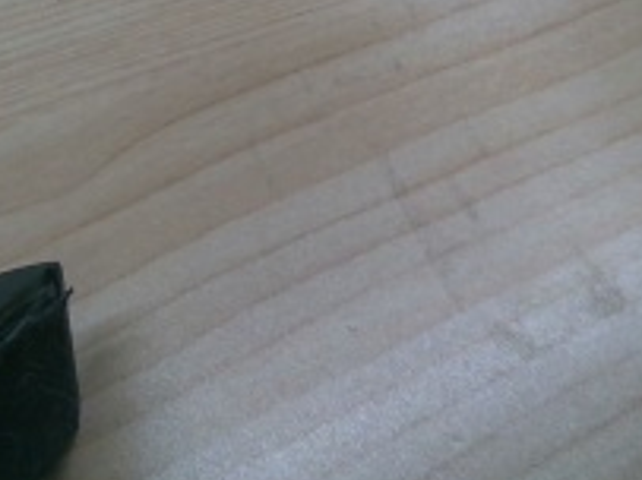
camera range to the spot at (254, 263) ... 122 mm
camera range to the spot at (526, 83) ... 136 mm
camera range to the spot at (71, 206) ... 127 mm
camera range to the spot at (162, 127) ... 132 mm
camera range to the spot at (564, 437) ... 108 mm
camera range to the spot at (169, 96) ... 135 mm
